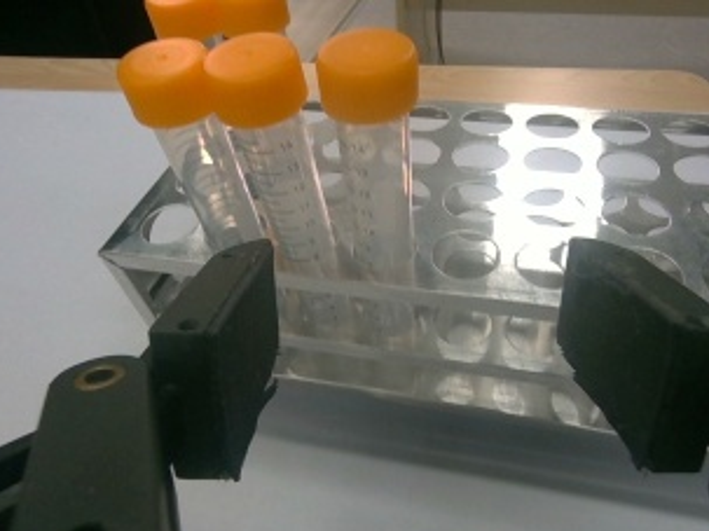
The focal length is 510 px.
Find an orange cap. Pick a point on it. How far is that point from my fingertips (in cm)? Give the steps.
Where the fingertips would meet: pixel (423, 310), depth ≈ 11.2 cm
Orange cap: pixel (368, 57), depth ≈ 10.4 cm
Forward = object depth - fingertip depth = 10.4 - 11.2 = -0.8 cm
Right of the fingertips ≈ -1.2 cm
Down from the fingertips ≈ -5.2 cm
Straight-line distance = √(forward² + right² + down²) = √((-0.8)² + (-1.2)² + (-5.2)²) = 5.4 cm
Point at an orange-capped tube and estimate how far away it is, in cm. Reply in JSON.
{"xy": [162, 71], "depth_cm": 10.9}
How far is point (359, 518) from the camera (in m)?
0.166
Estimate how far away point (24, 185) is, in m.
0.315
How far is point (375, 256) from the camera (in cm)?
13.6
